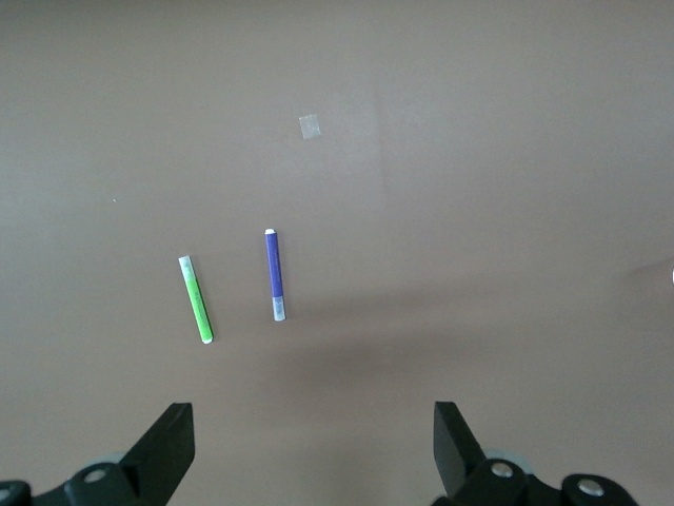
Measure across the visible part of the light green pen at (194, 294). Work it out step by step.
Real size ≈ 13.0 cm
Edges: (184, 257), (208, 342)
Size in pixels = √((208 - 184)² + (342 - 257)²) = 88 px
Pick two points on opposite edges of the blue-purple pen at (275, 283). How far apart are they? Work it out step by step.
Real size ≈ 13.5 cm
Edges: (270, 228), (280, 321)
Size in pixels = √((280 - 270)² + (321 - 228)²) = 94 px
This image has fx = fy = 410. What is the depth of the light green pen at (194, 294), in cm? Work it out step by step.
Depth = focal length × real size / size in pixels = 410 × 13.0 / 88 = 60.6 cm
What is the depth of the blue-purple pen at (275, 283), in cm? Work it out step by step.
Depth = focal length × real size / size in pixels = 410 × 13.5 / 94 = 58.9 cm
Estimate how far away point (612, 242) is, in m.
0.552
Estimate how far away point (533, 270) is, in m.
0.565
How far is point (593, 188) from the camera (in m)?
0.544
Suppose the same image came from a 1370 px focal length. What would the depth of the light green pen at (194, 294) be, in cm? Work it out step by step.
Depth = focal length × real size / size in pixels = 1370 × 13.0 / 88 = 202.4 cm
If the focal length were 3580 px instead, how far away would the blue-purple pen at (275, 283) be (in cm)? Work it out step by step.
Depth = focal length × real size / size in pixels = 3580 × 13.5 / 94 = 514.1 cm
